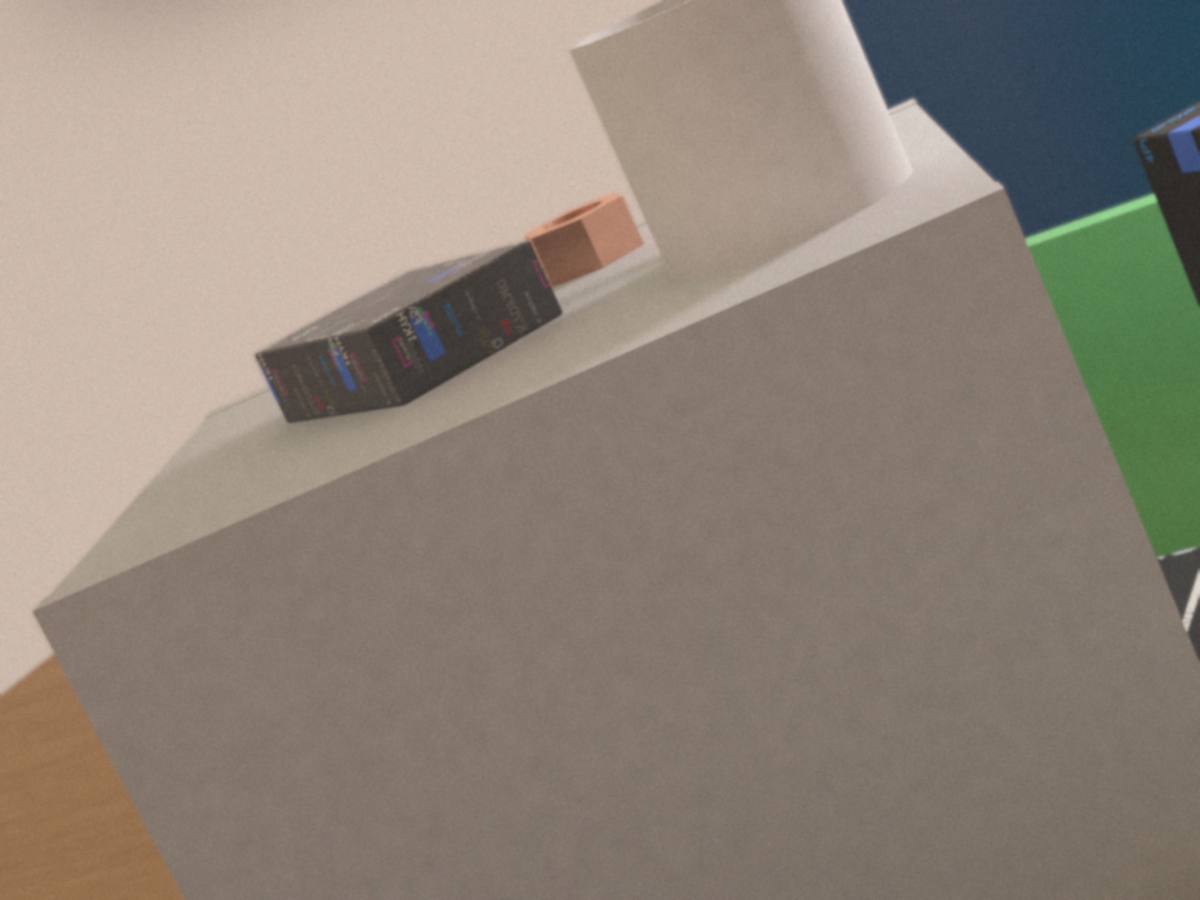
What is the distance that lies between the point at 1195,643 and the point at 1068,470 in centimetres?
27.7

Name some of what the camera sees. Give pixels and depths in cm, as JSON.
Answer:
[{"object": "nut", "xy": [585, 239], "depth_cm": 85.1}, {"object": "box", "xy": [409, 334], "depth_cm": 75.7}]

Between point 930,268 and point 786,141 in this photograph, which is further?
point 786,141

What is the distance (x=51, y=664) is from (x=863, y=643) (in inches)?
229.54

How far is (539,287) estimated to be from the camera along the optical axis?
78.5 cm

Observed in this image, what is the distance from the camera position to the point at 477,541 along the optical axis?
2.247 feet

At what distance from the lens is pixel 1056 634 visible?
685 mm

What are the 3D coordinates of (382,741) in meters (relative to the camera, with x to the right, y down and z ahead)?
(-0.067, 0.090, 0.702)

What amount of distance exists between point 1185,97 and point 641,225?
1.078 m

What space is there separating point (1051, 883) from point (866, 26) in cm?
133.9

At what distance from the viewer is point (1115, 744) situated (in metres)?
0.693

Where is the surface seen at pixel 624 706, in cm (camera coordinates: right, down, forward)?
(0.7, 7.8, 69.6)

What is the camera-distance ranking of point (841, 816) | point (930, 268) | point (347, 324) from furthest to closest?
1. point (347, 324)
2. point (841, 816)
3. point (930, 268)

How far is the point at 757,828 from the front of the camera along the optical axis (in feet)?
2.311

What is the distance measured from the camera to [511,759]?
702 millimetres

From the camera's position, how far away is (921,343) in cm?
66.5

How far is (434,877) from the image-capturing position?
2.337 ft

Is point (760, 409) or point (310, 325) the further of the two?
point (310, 325)
